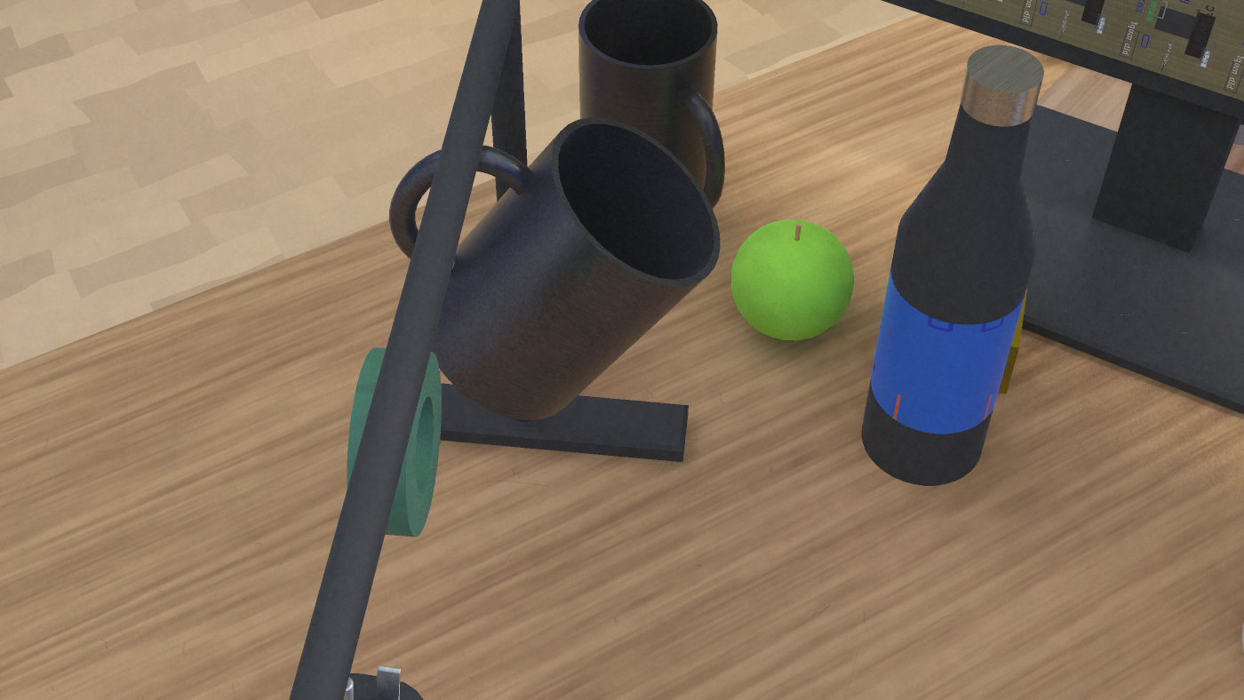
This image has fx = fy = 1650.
Operator: please estimate depth for the surface at (1083, 237)
Robot: approximately 903 millimetres
Operator: please estimate depth for the surface at (937, 680)
Robot: approximately 730 millimetres
Operator: please estimate depth for the surface at (737, 11)
Robot: approximately 2370 millimetres
Operator: please estimate depth for the mug at (656, 89)
Robot: approximately 847 millimetres
Operator: please estimate depth for the bottle at (957, 283)
Robot: approximately 700 millimetres
Operator: please estimate depth for the surface at (478, 103)
Robot: approximately 582 millimetres
Operator: The surface at (722, 74) or the surface at (1218, 569), which one's closer?
Robot: the surface at (1218, 569)
